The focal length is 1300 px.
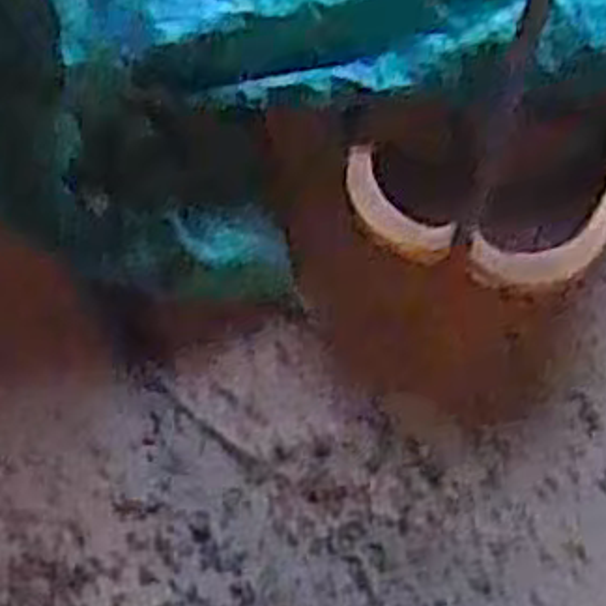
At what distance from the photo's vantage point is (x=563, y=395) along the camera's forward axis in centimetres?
115.0

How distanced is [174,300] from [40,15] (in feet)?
0.91

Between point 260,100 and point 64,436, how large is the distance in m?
0.35

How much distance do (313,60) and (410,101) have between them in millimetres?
92

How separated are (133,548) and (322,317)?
0.868 feet

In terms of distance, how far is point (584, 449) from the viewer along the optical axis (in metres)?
1.14

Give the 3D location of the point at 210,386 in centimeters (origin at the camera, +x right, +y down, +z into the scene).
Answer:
(-8.3, 7.5, 116.4)

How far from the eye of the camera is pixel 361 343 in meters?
1.16

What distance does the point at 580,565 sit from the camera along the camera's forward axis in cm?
111.1

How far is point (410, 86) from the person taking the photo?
45.41 inches

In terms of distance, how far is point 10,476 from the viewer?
113.4 cm

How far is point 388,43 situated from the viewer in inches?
45.37

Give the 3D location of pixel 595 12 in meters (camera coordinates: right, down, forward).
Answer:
(0.258, -0.258, 1.193)

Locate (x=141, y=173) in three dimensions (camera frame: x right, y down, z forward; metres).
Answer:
(-0.146, -0.117, 1.171)

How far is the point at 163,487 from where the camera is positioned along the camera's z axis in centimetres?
112.8

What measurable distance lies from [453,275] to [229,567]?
0.32 m

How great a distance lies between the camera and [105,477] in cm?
113.7

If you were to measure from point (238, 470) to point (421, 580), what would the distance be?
0.18 metres
